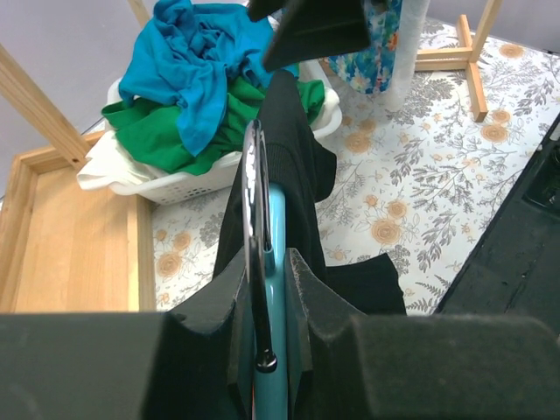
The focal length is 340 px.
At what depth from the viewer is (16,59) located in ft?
1.898

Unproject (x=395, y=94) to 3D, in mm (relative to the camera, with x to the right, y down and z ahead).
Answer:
(191, -187, 535)

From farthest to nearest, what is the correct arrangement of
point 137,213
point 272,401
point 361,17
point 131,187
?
point 137,213, point 131,187, point 361,17, point 272,401

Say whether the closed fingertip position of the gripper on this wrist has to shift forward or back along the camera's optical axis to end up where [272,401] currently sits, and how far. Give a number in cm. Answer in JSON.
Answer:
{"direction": "back", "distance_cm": 4.5}

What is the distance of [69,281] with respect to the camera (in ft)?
1.731

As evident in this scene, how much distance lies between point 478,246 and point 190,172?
0.407m

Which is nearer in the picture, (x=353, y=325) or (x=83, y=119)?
(x=353, y=325)

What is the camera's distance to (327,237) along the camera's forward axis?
508 mm

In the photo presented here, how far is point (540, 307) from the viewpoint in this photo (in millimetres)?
420

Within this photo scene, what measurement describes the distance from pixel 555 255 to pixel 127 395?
1.876 feet

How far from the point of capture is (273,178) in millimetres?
153

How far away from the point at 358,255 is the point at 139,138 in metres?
0.348

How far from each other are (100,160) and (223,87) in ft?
0.685

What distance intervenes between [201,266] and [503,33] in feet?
2.493

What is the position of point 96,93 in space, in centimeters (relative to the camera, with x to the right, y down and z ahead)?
(-36.9, -25.1, 71.2)

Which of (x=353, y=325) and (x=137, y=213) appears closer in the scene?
(x=353, y=325)

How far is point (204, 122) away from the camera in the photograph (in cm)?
43.3

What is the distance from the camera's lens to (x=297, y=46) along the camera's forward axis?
0.245 meters

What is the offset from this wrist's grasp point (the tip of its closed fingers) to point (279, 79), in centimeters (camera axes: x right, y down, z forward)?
(0.6, -12.0, 11.1)

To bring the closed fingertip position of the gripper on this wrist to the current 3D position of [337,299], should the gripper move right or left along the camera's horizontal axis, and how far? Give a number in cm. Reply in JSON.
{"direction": "right", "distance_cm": 1.8}

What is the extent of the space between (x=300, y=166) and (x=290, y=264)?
0.081 m

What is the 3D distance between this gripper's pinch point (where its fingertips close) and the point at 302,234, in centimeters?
2.4

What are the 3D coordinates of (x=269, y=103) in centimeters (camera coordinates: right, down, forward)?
(-0.2, -6.9, 21.6)

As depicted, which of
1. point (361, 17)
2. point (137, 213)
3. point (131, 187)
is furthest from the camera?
point (137, 213)

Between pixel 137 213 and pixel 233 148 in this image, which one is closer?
pixel 233 148

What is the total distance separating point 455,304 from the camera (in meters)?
0.438

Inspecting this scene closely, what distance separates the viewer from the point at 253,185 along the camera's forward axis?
0.101 m
